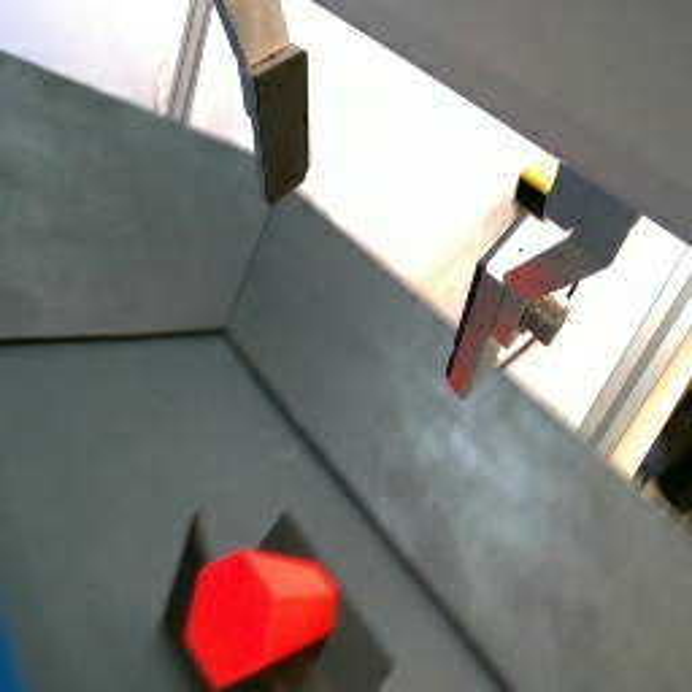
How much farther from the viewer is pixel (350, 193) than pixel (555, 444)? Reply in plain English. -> Seen from the camera, pixel (350, 193) lies further off than pixel (555, 444) by about 10.7in.
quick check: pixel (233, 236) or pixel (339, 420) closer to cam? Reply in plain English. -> Between pixel (233, 236) and pixel (339, 420), the lens is nearest to pixel (339, 420).
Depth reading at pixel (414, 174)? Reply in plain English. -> From where the picture was taken, pixel (414, 174) is about 26.0in away.
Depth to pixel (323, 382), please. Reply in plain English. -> In this image, the depth of pixel (323, 382) is roughly 20.4in.
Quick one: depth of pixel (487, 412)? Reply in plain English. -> The z-distance from the camera to pixel (487, 412) is 18.7in.
